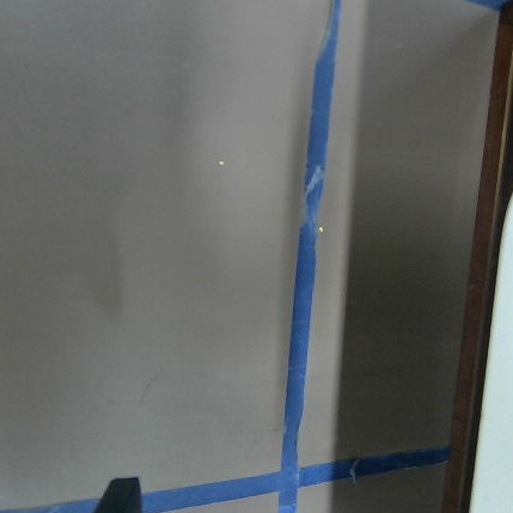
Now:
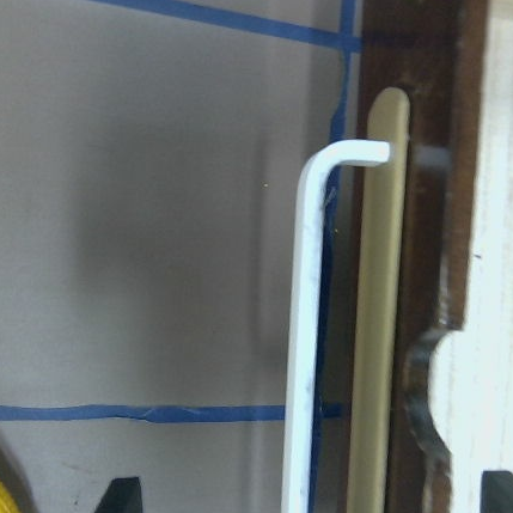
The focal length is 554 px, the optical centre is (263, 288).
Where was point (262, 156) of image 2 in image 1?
[216, 117]
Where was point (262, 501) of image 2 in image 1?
out of view
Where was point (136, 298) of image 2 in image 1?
[20, 347]
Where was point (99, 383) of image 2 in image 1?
out of view
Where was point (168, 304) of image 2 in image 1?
[72, 352]
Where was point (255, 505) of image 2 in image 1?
out of view
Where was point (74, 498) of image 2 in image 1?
out of view
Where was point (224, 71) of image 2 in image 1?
out of view
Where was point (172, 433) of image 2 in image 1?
out of view
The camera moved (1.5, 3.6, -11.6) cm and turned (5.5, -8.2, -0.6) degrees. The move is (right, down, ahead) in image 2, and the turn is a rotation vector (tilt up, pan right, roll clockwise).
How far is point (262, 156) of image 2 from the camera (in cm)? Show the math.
Same point in image 1: (216, 117)
Lens distortion: small
With the camera's turn undone = (216, 117) rotated by (-5.5, 8.2, 0.6) degrees = (297, 174)
Disparity in x = 297 - 262 = 35 px
Pixels from centre = 297 - 263 = 34 px
Depth = (focal length * move right - pixels from centre * move ahead) / disparity = (554 * 1.5 - 34 * (-11.6)) / 35 = (831 - (-394.4)) / 35 = 1225.4 / 35 = 35.0 cm
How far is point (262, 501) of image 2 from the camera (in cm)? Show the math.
Same point in image 1: out of view, so can't triangulate
Depth ≈ 36.2 cm
